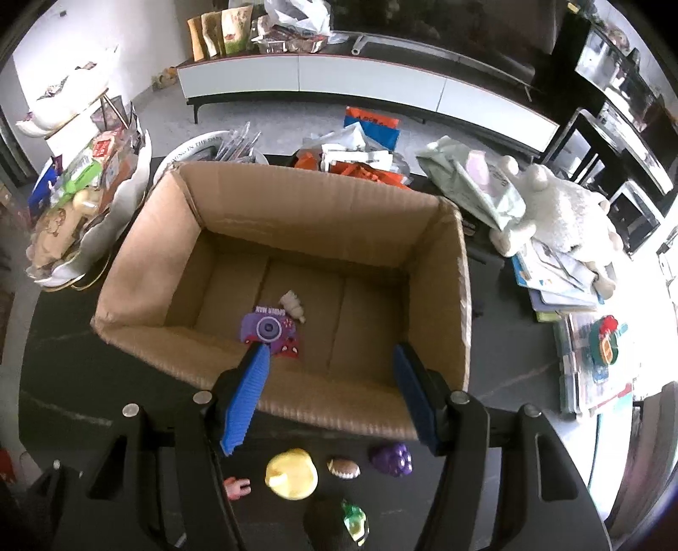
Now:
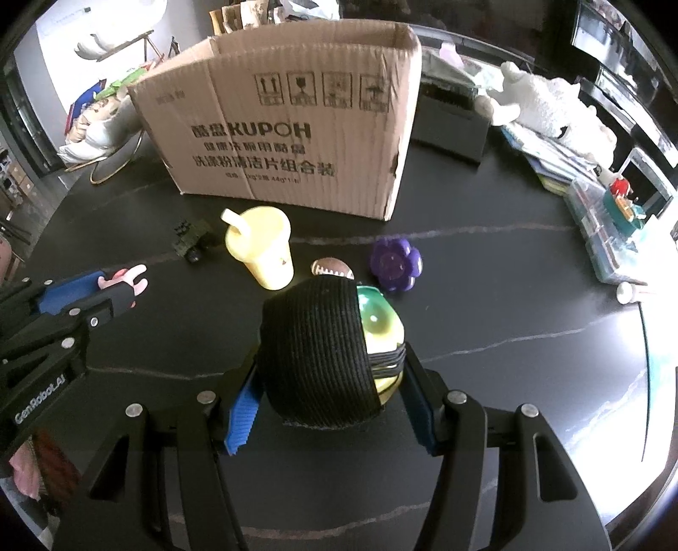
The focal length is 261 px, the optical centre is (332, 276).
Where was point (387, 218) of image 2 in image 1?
hidden
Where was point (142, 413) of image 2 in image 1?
on the gripper
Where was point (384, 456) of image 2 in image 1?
out of view
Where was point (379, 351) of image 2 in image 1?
out of view
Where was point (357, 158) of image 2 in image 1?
hidden
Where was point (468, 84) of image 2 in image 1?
[492, 225]
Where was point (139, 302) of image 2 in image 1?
hidden
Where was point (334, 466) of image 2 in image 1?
out of view
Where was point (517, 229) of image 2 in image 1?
[500, 389]
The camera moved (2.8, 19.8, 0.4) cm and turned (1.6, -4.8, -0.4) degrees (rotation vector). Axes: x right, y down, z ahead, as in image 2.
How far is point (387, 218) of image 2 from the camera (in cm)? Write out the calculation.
In image 1: hidden, so can't triangulate
Estimated depth ≈ 22.5 cm
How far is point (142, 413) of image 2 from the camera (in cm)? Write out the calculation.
In image 1: it moves with the camera, so can't triangulate
Estimated depth ≈ 5.7 cm
